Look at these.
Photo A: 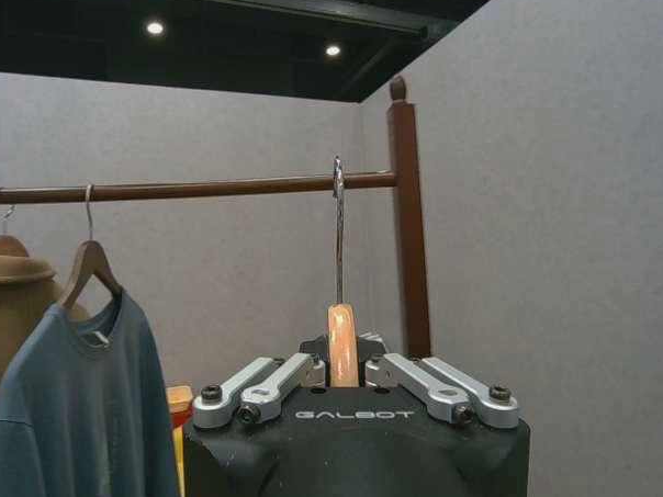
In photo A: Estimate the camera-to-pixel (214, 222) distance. 5 feet.
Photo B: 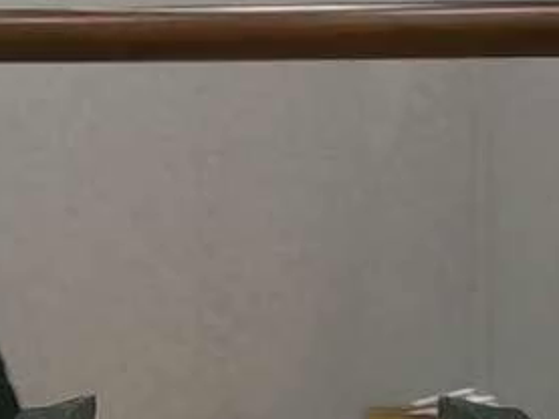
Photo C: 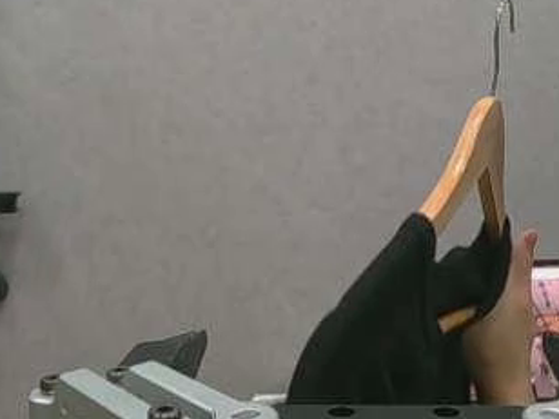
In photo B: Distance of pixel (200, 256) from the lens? 4 feet.
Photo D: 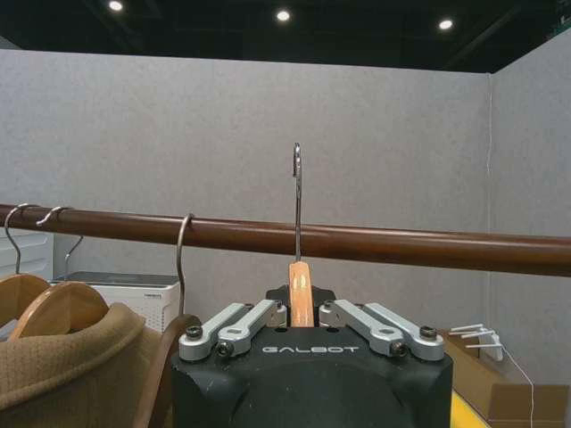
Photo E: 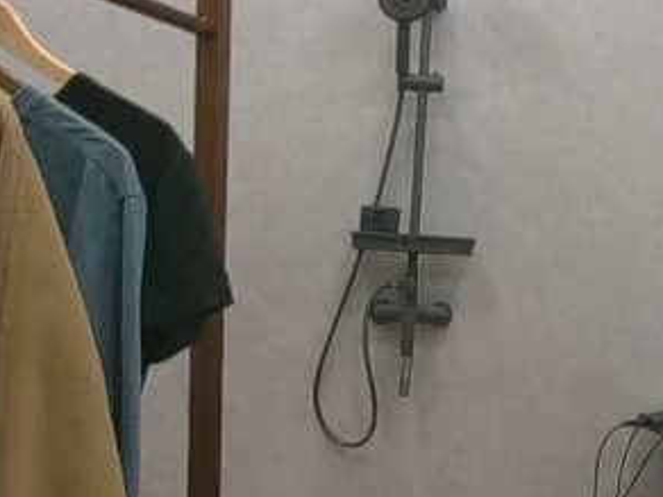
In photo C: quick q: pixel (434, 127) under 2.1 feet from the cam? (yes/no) No.
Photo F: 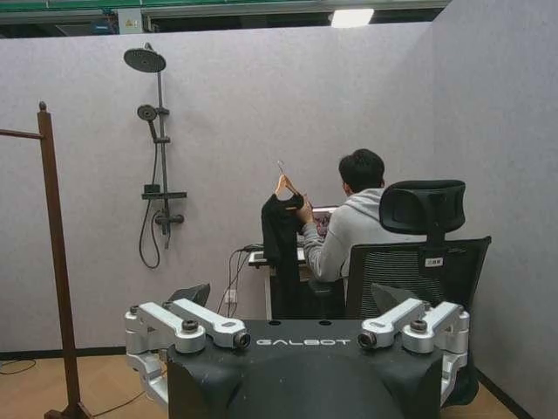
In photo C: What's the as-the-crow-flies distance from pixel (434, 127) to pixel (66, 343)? 3 feet.
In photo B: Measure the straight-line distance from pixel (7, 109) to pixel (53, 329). 1 foot.
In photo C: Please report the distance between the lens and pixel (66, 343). 5 feet.
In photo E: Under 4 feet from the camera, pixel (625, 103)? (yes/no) No.
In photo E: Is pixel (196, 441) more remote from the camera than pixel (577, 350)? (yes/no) No.
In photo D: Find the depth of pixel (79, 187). 6 feet.
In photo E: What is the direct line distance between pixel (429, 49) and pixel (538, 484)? 3 feet.
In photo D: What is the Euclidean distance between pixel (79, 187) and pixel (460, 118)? 7 feet.
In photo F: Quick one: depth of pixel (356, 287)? 4 feet.
